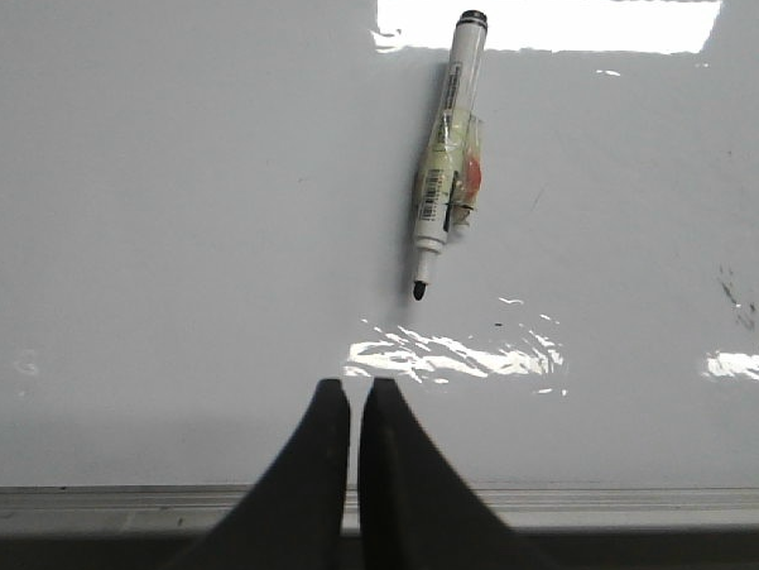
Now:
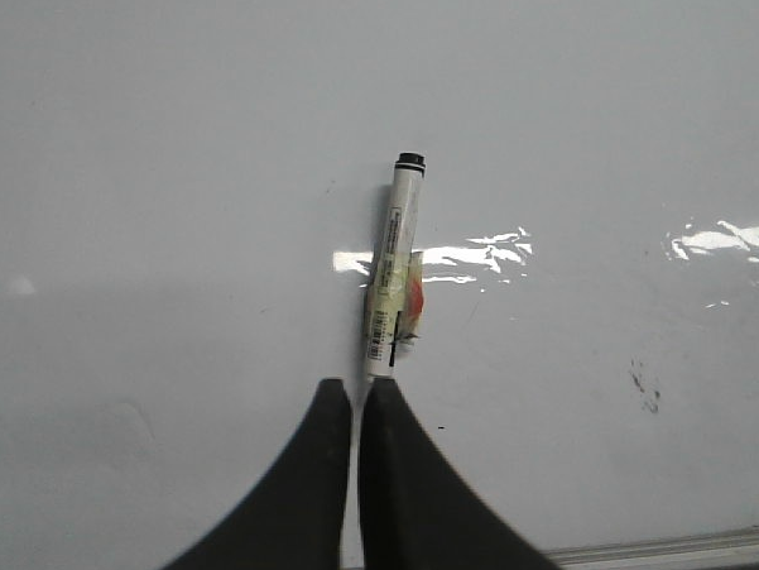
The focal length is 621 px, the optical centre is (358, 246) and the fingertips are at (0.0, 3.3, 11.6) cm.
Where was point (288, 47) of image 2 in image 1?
out of view
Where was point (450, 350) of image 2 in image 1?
[510, 239]
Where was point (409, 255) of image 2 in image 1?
[469, 115]
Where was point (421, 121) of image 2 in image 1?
out of view
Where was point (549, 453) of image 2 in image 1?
[629, 366]
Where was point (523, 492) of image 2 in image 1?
[599, 410]
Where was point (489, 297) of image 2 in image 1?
[554, 187]
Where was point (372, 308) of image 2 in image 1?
[425, 170]
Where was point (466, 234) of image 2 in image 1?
[529, 118]
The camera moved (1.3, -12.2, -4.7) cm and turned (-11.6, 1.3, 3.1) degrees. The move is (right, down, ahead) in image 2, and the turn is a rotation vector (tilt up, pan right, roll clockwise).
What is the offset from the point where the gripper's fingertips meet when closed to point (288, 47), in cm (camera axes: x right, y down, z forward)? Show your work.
In image 1: out of view, so can't triangulate
Estimated depth ≈ 33.4 cm
Right of the camera = (x − centre x) × depth / focal length = (288 − 358) × 33.4 / 621 = -3.8 cm
Down from the camera = (y − centre y) × depth / focal length = (47 − 246) × 33.4 / 621 = -10.7 cm
From the fingertips = (right, down, depth) − fingertips = (-3.8, -10.7, 33.4) − (0.0, 3.3, 11.6) = (-3.8, -14.0, 21.8) cm
If I closed now, would that point be between the fingertips? no
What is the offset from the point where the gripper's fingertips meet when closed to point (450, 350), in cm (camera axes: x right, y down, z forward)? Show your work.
In image 1: (510, 239)
Lens distortion: small
Without the rotation = (510, 239) rotated by (11.6, -1.3, -3.1) degrees = (495, 104)
Disparity in y = 104 − 350 = -246 px
Pixels from centre = 104 − 246 = -142 px
Depth = (focal length × move down − pixels from centre × move ahead) / disparity = (621 × (-12.2) − (-142) × (-4.7)) / (-246) = (-7576.2 − 667.4) / (-246) = -8243.6 / (-246) = 33.5 cm
Right of the camera = (x − centre x) × depth / focal length = (450 − 358) × 33.5 / 621 = 5.0 cm
Down from the camera = (y − centre y) × depth / focal length = (350 − 246) × 33.5 / 621 = 5.6 cm
From the fingertips = (right, down, depth) − fingertips = (5.0, 5.6, 33.5) − (0.0, 3.3, 11.6) = (5.0, 2.3, 21.9) cm
If I closed now, would that point be between the fingertips? no
